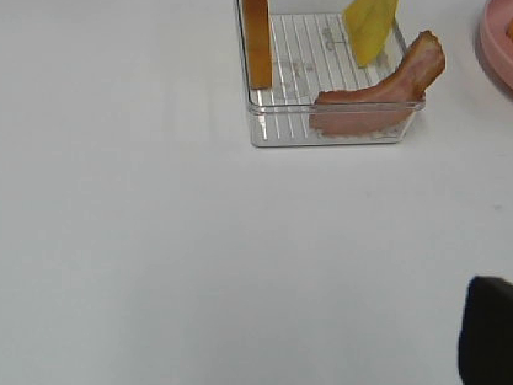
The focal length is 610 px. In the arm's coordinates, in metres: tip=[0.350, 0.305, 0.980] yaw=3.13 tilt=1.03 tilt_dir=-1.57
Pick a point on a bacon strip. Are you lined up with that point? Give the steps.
Bacon strip: pixel (422, 64)
Where the gripper would land if lowered straight down: below the picture
Error right in the picture ≈ 0.155 m
Error up in the picture ≈ 0.288 m
Picture right, in the arm's axes = (cos(yaw), sin(yaw)) = (cos(3.13), sin(3.13)) = (-1.000, 0.012)
Picture up, in the arm's axes = (-sin(yaw), cos(yaw)) = (-0.012, -1.000)
Move = error right × picture right + error up × picture up = 0.155 × (-1.000, 0.012) + 0.288 × (-0.012, -1.000) = (-0.158, -0.286) m
New position = tip + move = (0.350, 0.305) + (-0.158, -0.286) = (0.192, 0.019) m
Length of the move = √((-0.158)² + (-0.286)²) = 0.327 m
Lined up (within 0.02 m)? 0.327 ≥ 0.02, so no
